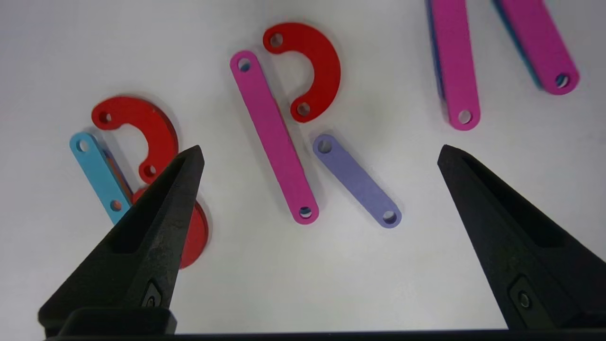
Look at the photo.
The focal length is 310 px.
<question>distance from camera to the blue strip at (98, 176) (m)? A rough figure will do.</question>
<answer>I'd say 0.23 m.</answer>
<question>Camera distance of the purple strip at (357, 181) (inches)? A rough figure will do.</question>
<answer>Its depth is about 9 in.</answer>
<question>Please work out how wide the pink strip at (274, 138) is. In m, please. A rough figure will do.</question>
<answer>Around 0.02 m, I'd say.</answer>
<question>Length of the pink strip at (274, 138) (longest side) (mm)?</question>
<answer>around 130 mm</answer>
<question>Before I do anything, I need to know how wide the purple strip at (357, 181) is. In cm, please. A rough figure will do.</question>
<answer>About 2 cm across.</answer>
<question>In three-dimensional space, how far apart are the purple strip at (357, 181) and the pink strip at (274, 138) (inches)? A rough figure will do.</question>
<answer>Approximately 3 in.</answer>
